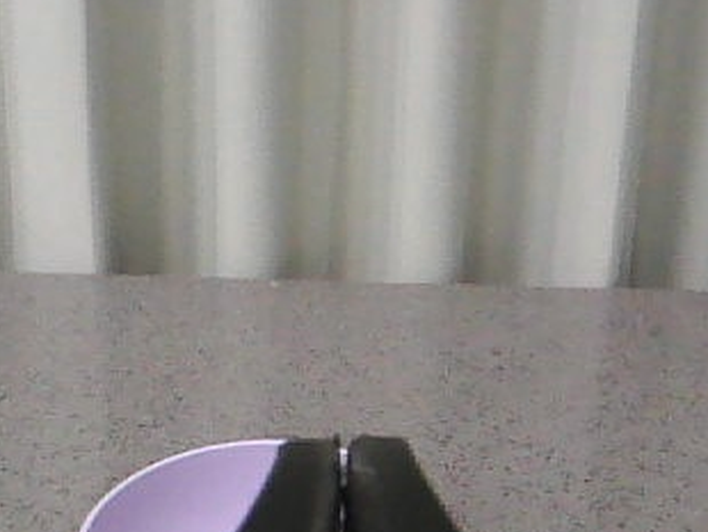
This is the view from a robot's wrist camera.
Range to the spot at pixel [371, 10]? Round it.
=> Roughly 75cm.
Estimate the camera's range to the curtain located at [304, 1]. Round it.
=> Roughly 75cm.
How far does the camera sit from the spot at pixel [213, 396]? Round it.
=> Roughly 62cm.
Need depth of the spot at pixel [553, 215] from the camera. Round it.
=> Roughly 80cm.
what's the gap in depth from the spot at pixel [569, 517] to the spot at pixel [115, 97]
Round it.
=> Roughly 24cm.
